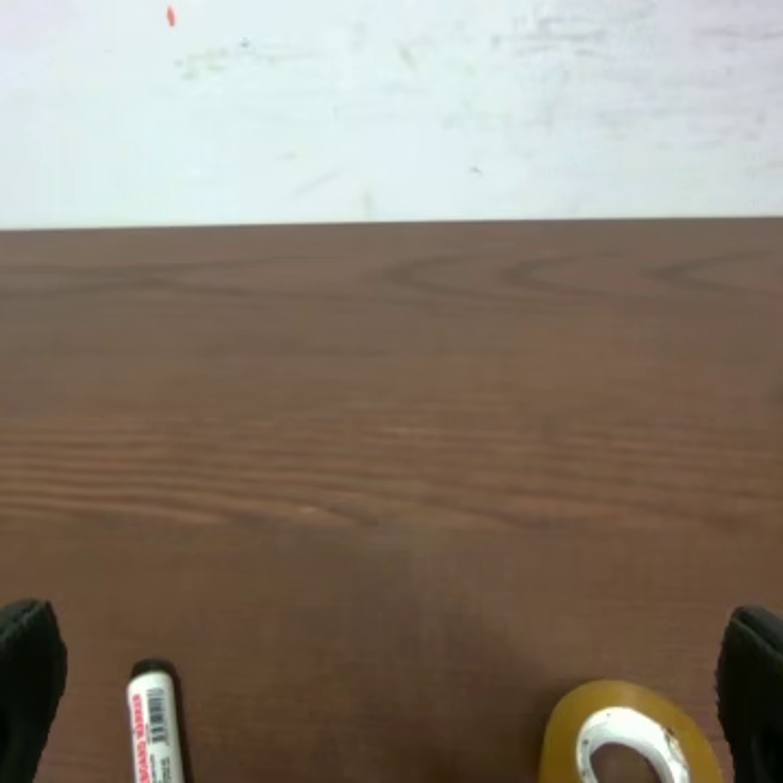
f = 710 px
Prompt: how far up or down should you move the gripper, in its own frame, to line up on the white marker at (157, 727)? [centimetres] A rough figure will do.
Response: Move the gripper 14 centimetres down.

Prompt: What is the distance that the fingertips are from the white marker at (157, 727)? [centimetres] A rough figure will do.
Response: My estimate: 18 centimetres.

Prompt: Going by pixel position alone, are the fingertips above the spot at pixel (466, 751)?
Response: Yes.

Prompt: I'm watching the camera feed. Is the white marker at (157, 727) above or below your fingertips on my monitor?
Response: The white marker at (157, 727) appears below the fingertips in the 2D image.

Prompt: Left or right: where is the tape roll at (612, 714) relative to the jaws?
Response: Pretty sure it's right.

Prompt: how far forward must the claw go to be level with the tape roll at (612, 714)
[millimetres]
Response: About 91 millimetres, forward only.

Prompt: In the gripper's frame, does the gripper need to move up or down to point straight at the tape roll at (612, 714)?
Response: The gripper should go down.

